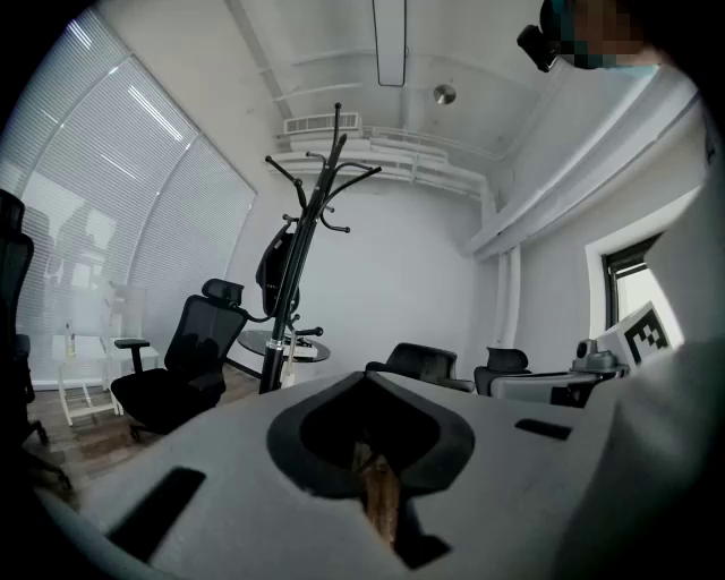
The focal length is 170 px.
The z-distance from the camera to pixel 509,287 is 130 cm.
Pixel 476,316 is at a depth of 166 cm.
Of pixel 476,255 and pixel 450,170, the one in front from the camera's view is pixel 450,170.
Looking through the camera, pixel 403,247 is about 189 cm away.
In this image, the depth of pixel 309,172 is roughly 195 cm.
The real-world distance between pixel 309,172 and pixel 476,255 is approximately 232 cm.
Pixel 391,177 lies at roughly 178 cm from the camera.
